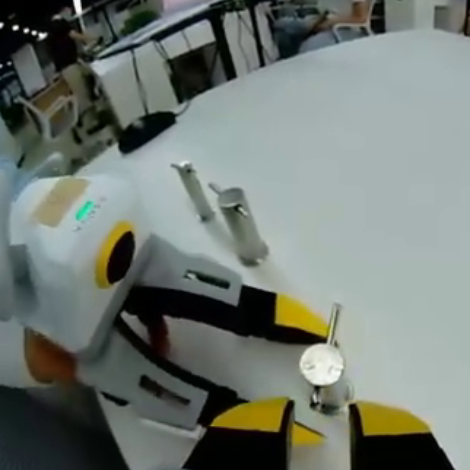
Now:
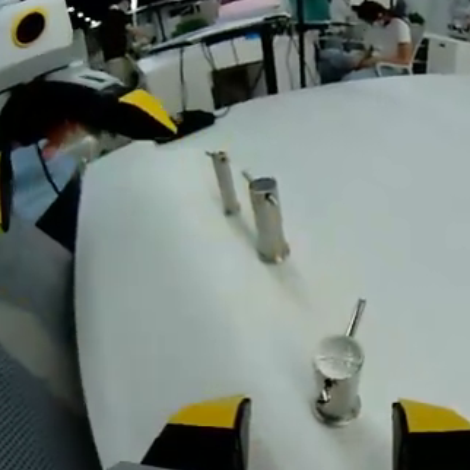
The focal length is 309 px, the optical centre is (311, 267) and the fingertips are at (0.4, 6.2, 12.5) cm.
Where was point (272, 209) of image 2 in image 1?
[244, 219]
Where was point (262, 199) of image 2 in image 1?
[232, 211]
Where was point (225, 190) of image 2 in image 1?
[196, 199]
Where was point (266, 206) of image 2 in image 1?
[237, 217]
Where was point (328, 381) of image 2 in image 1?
[315, 386]
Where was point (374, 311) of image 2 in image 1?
[355, 301]
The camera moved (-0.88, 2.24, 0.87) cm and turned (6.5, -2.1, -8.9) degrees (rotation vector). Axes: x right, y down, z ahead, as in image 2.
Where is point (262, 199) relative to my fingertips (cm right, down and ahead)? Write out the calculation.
In image 1: (232, 211)
Lens distortion: small
Corrected for the turn = (232, 211) rotated by (-6.5, 2.1, 8.9) degrees = (252, 236)
Parallax in y = 236 − 199 = 37 px
Pixels from centre = 236 − 267 = -31 px
Depth = (focal length × move down − pixels from centre × move ahead) / parallax = (309 × 2.24 − (-31) × 0.87) / 37 = (692.16 − (-26.97)) / 37 = 719.13 / 37 = 19.4 cm
Right of the camera ≈ -3.2 cm
Down from the camera ≈ -4.4 cm
Offset = (right, down, depth) − fingertips = (-3.2, -4.4, 19.4) − (0.4, 6.2, 12.5) = (-3.6, -10.6, 6.9) cm
Between the fingers? no
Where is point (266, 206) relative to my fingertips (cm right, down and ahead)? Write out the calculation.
In image 1: (237, 217)
Lens distortion: small
Corrected for the turn = (237, 217) rotated by (-6.5, 2.1, 8.9) degrees = (255, 243)
Parallax in y = 243 − 206 = 37 px
Pixels from centre = 243 − 267 = -24 px
Depth = (focal length × move down − pixels from centre × move ahead) / parallax = (309 × 2.24 − (-24) × 0.87) / 37 = (692.16 − (-20.88)) / 37 = 713.04 / 37 = 19.3 cm
Right of the camera = (x − centre x) × depth / focal length = (266 − 311) × 19.3 / 309 = -2.8 cm
Down from the camera = (y − centre y) × depth / focal length = (206 − 267) × 19.3 / 309 = -3.8 cm
Offset = (right, down, depth) − fingertips = (-2.8, -3.8, 19.3) − (0.4, 6.2, 12.5) = (-3.2, -10.0, 6.8) cm
Between the fingers? no
